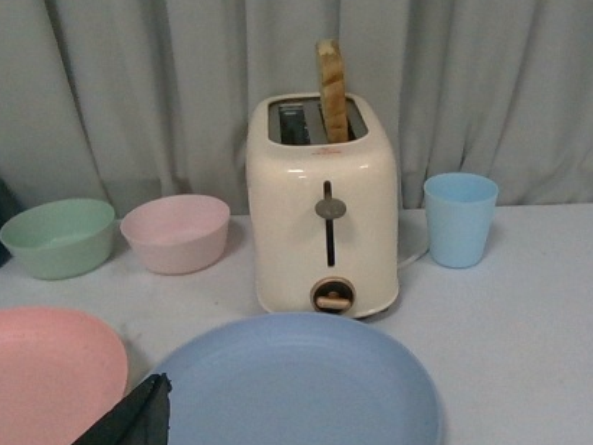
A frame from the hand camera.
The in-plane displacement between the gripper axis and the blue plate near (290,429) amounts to 41 millimetres left and 262 millimetres down.
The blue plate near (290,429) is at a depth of 428 millimetres.
